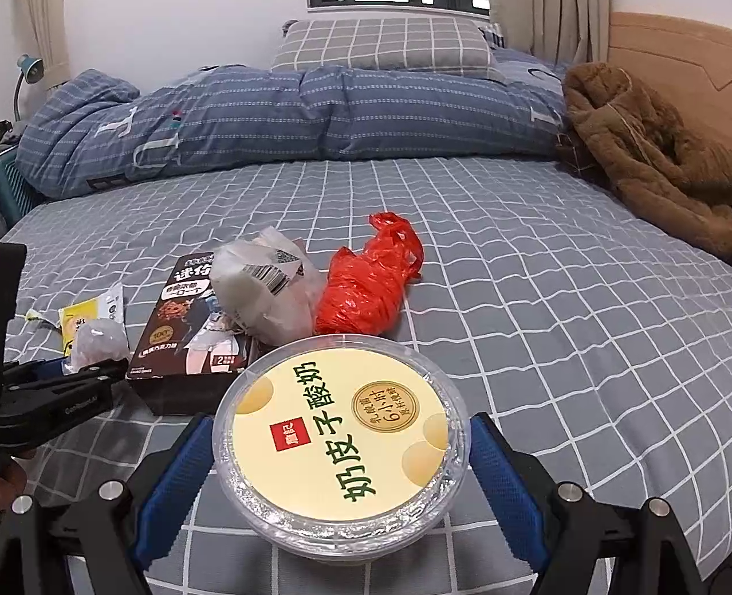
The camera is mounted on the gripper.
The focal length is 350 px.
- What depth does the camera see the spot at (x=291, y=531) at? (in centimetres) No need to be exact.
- approximately 8 cm
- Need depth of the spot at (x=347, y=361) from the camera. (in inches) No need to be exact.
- approximately 5 in
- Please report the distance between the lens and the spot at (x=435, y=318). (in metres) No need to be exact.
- approximately 0.30 m
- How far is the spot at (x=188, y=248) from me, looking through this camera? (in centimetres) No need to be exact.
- approximately 43 cm
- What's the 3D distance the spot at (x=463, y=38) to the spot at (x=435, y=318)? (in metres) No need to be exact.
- approximately 0.89 m
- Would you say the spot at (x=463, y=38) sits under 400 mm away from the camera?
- nope
